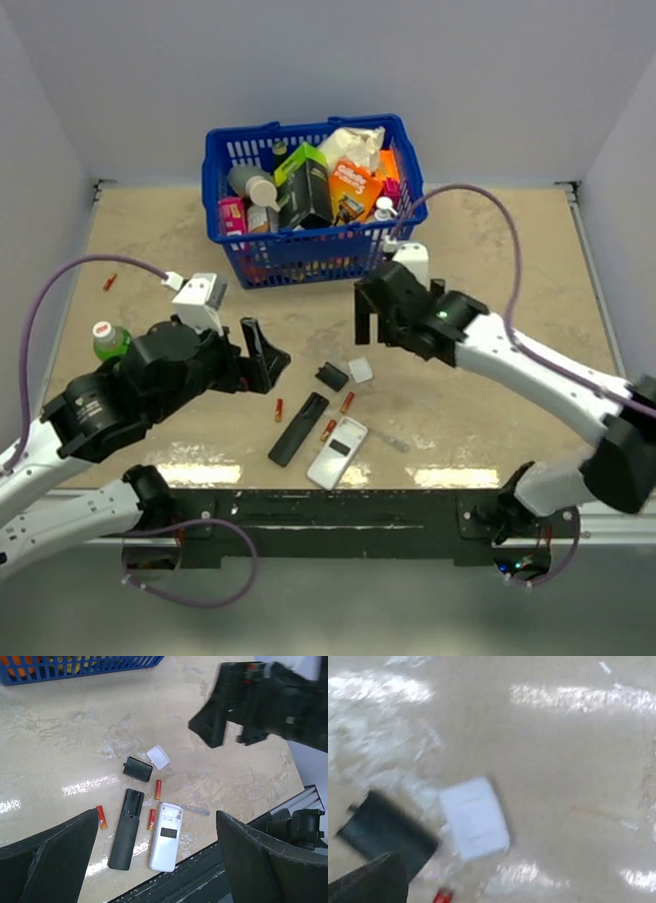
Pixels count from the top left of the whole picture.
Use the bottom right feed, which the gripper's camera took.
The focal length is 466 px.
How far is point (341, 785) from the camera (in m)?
0.30
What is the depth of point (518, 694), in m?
0.29
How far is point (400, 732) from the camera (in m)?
0.29
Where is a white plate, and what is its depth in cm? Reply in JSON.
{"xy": [473, 818], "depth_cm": 29.8}
